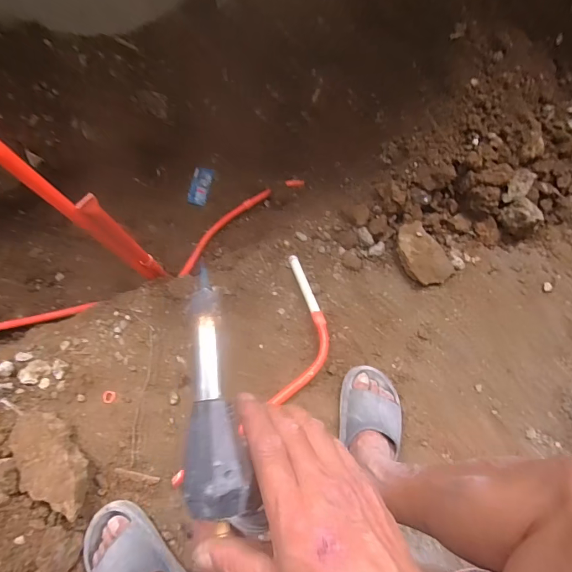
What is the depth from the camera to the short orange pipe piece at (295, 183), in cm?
107.3
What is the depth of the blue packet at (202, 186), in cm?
110.5
